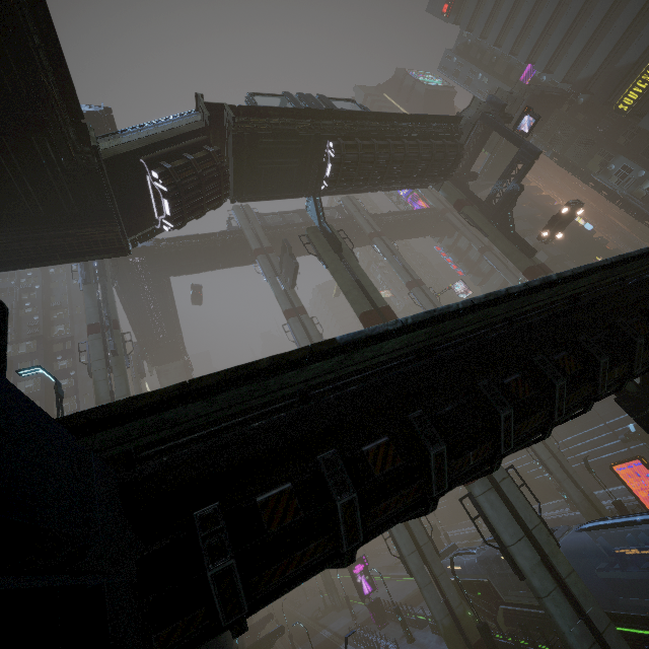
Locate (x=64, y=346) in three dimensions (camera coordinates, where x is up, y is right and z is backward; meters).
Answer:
(-2.99, -35.72, -44.56)

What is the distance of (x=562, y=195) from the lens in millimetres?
72375

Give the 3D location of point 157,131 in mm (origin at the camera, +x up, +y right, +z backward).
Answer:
(9534, -8233, -16016)

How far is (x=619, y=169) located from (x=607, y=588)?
42702 millimetres

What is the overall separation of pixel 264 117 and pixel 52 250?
1291cm

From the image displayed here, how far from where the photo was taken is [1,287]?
47.8m

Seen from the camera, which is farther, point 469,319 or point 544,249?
point 544,249

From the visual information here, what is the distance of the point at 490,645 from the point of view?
1747 cm

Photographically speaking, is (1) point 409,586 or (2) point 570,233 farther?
(2) point 570,233

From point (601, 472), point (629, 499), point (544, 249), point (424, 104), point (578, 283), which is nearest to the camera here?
point (578, 283)

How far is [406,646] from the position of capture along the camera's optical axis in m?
26.5

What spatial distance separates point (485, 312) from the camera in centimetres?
535

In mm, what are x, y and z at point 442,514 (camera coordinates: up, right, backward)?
(-37610, 23368, -64188)

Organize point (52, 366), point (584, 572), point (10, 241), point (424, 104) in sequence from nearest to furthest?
1. point (10, 241)
2. point (584, 572)
3. point (52, 366)
4. point (424, 104)

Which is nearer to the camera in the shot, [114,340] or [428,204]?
[114,340]

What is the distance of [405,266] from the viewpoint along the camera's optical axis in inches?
1560

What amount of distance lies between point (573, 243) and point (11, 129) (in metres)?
63.5

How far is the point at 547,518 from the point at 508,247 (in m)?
32.3

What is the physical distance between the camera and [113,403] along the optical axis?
2727mm

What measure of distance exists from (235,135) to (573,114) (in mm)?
46021

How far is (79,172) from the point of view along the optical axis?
1351 centimetres

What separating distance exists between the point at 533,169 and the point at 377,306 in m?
81.0

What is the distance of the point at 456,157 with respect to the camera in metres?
25.1
